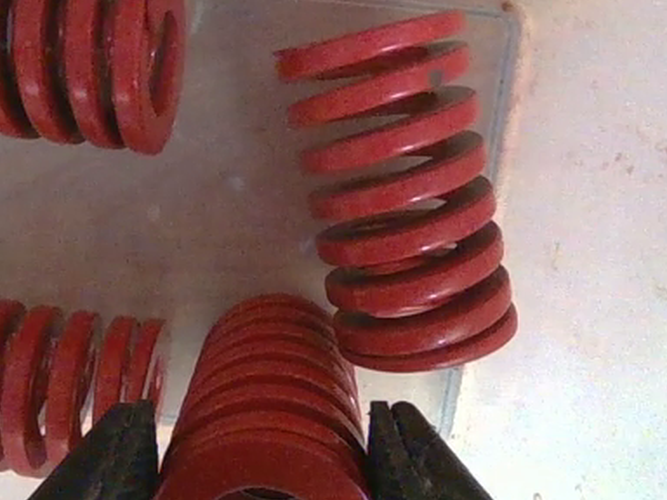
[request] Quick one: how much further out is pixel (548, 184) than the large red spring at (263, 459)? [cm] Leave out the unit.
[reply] 4.7
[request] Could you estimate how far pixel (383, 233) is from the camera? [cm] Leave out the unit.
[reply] 9.8
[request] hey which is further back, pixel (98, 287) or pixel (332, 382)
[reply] pixel (98, 287)
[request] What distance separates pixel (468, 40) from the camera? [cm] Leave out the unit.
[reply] 12.3
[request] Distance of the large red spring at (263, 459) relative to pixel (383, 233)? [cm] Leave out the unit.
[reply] 3.5
